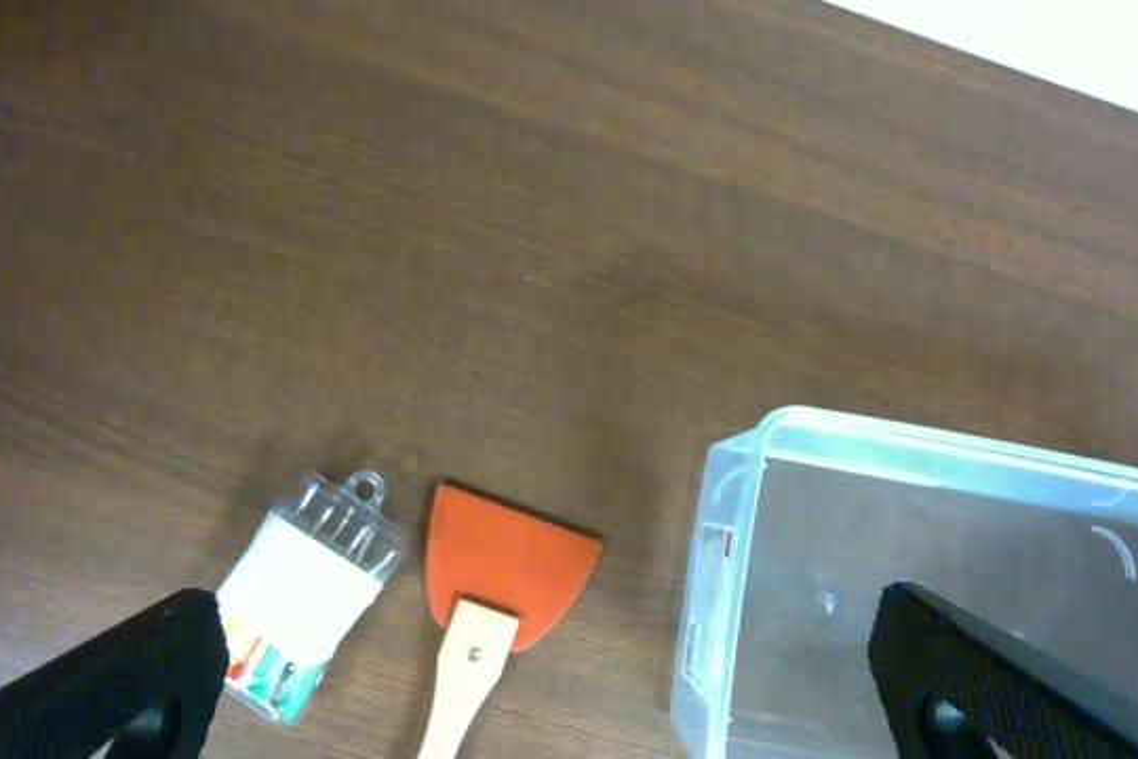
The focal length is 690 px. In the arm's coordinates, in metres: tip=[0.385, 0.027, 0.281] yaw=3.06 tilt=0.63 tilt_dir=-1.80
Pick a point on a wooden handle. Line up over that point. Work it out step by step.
Wooden handle: at (475, 650)
Where the gripper would land: (492, 529)
Error right in the picture ≈ -0.007 m
Error up in the picture ≈ -0.061 m
Picture right, in the arm's axes = (cos(yaw), sin(yaw)) = (cos(3.06), sin(3.06)) = (-0.997, 0.082)
Picture up, in the arm's axes = (-sin(yaw), cos(yaw)) = (-0.082, -0.997)
Move = error right · picture right + error up · picture up = -0.007 · (-0.997, 0.082) + (-0.061) · (-0.082, -0.997) = (0.012, 0.060) m
Target = tip + move = (0.385, 0.027) + (0.012, 0.060) = (0.397, 0.087) m
Distance to move = √(0.012² + 0.060²) = 0.061 m
Lined up before moving (within 0.02 m)? 0.061 ≥ 0.02, so no
